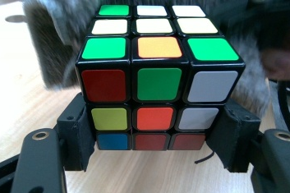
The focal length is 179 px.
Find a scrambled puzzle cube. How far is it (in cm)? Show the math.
Position in the image: (155, 78)
Edges: (78, 77), (239, 77)
Apparent size = 239 − 78 = 161 px
True size ≈ 6.1 cm
Distance = focal length × true size / apparent size = 179 × 6.1 / 161 = 6.8 cm
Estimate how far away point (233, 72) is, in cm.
6.6
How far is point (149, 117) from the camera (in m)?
0.082
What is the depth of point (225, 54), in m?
0.067
